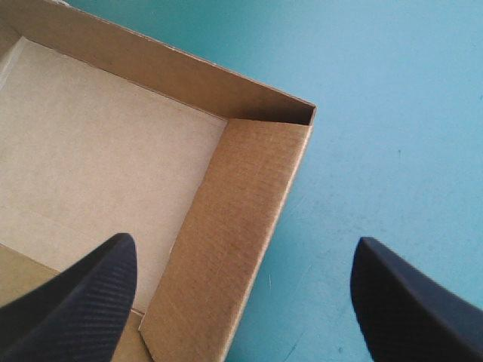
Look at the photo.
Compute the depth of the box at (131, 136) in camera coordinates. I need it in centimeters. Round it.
33 cm
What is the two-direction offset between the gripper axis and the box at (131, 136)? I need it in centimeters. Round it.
left: 10 cm / down: 2 cm
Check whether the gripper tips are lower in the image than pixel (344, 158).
yes
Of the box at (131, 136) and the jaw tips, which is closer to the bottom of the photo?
the jaw tips
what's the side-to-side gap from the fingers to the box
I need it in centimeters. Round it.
left: 10 cm
